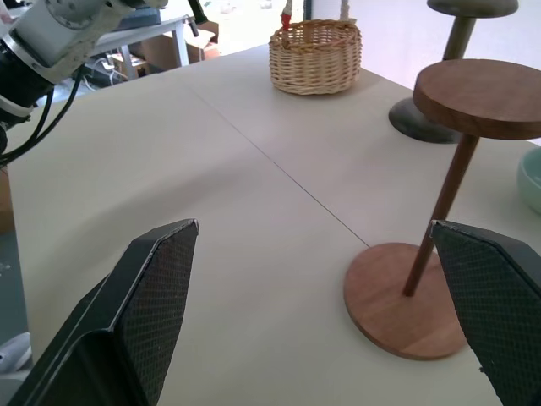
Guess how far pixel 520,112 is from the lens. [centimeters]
I'd estimate 18.0 cm.
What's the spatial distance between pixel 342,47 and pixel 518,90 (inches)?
roughly 20.8 in
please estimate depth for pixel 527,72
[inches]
The depth is 8.3 in.
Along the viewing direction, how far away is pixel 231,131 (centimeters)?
Pixel 231,131 sits about 61.2 cm away.
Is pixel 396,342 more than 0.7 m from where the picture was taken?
no
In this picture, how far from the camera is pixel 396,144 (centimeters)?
The camera is 55.6 cm from pixel 396,144.
